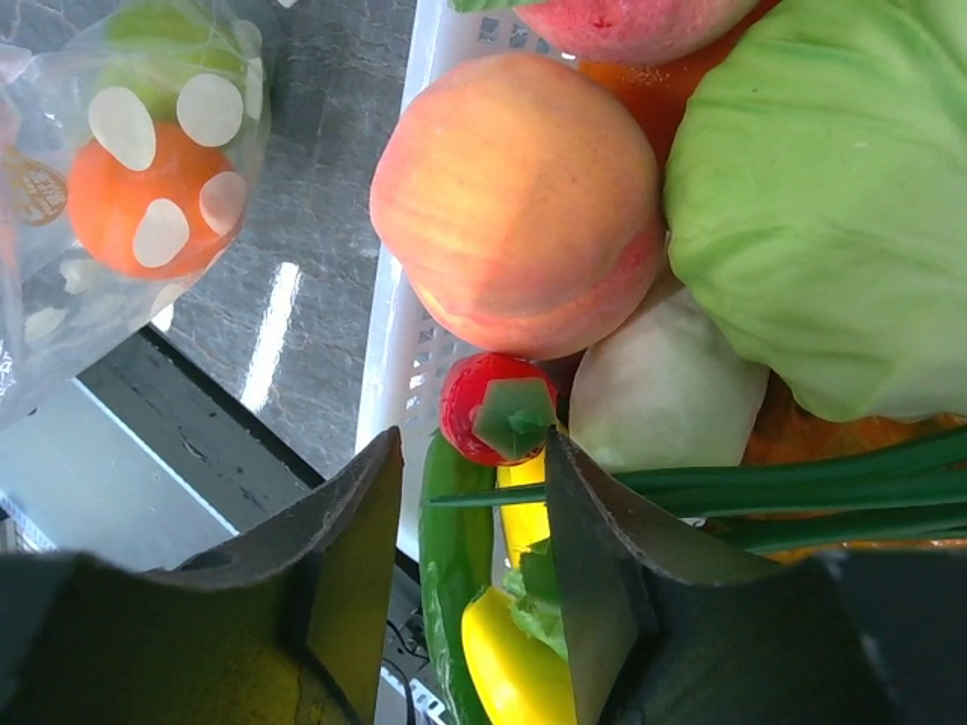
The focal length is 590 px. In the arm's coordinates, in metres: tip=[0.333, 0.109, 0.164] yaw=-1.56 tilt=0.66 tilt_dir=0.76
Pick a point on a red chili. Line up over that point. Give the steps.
Red chili: pixel (487, 410)
Going straight down, the gripper lands at: (475, 443)
Gap right in the image ≈ 0.003 m
Gap up in the image ≈ 0.010 m
Image right, in the arm's axes = (cos(yaw), sin(yaw)) = (cos(-1.56), sin(-1.56)) = (0.011, -1.000)
Image up, in the arm's axes = (-sin(yaw), cos(yaw)) = (1.000, 0.011)
Move = gap right · image right + gap up · image up = 0.003 · (0.011, -1.000) + 0.010 · (1.000, 0.011) = (0.010, -0.003) m
Goal = tip + move = (0.333, 0.109) + (0.010, -0.003) = (0.343, 0.106) m
Length of the move = √(0.010² + (-0.003)²) = 0.010 m
Lined up before the move (within 0.02 m)? 0.010 < 0.02, so yes
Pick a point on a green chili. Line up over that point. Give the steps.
Green chili: pixel (451, 561)
Going straight down, the gripper lands at: (475, 443)
Gap right in the image ≈ -0.028 m
Gap up in the image ≈ -0.074 m
Image right, in the arm's axes = (cos(yaw), sin(yaw)) = (cos(-1.56), sin(-1.56)) = (0.011, -1.000)
Image up, in the arm's axes = (-sin(yaw), cos(yaw)) = (1.000, 0.011)
Move = gap right · image right + gap up · image up = -0.028 · (0.011, -1.000) + (-0.074) · (1.000, 0.011) = (-0.074, 0.027) m
Goal = tip + move = (0.333, 0.109) + (-0.074, 0.027) = (0.259, 0.136) m
Length of the move = √((-0.074)² + 0.027²) = 0.079 m
Lined up before the move (within 0.02 m)? 0.079 ≥ 0.02, so no
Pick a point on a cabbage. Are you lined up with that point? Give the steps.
Cabbage: pixel (824, 198)
Going straight down, the gripper lands at: (475, 443)
Gap right in the image ≈ 0.067 m
Gap up in the image ≈ 0.064 m
Image right, in the arm's axes = (cos(yaw), sin(yaw)) = (cos(-1.56), sin(-1.56)) = (0.011, -1.000)
Image up, in the arm's axes = (-sin(yaw), cos(yaw)) = (1.000, 0.011)
Move = gap right · image right + gap up · image up = 0.067 · (0.011, -1.000) + 0.064 · (1.000, 0.011) = (0.065, -0.066) m
Goal = tip + move = (0.333, 0.109) + (0.065, -0.066) = (0.398, 0.043) m
Length of the move = √(0.065² + (-0.066)²) = 0.093 m
Lined up (within 0.02 m)? 0.093 ≥ 0.02, so no
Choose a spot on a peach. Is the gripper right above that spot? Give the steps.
Peach: pixel (514, 204)
Going straight down, the gripper lands at: (475, 443)
Gap right in the image ≈ 0.007 m
Gap up in the image ≈ 0.059 m
Image right, in the arm's axes = (cos(yaw), sin(yaw)) = (cos(-1.56), sin(-1.56)) = (0.011, -1.000)
Image up, in the arm's axes = (-sin(yaw), cos(yaw)) = (1.000, 0.011)
Move = gap right · image right + gap up · image up = 0.007 · (0.011, -1.000) + 0.059 · (1.000, 0.011) = (0.059, -0.006) m
Goal = tip + move = (0.333, 0.109) + (0.059, -0.006) = (0.392, 0.103) m
Length of the move = √(0.059² + (-0.006)²) = 0.059 m
Lined up (within 0.02 m)? 0.059 ≥ 0.02, so no
